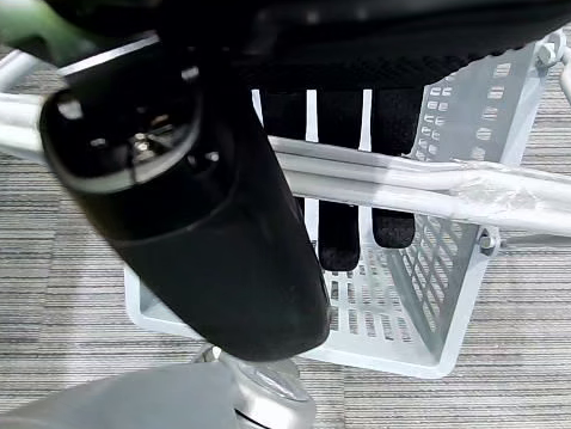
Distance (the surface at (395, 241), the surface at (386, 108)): 5.2 cm
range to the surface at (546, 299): 57.9 cm
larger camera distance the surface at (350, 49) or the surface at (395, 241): the surface at (395, 241)
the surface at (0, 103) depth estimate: 13.4 cm
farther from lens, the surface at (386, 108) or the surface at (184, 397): the surface at (184, 397)
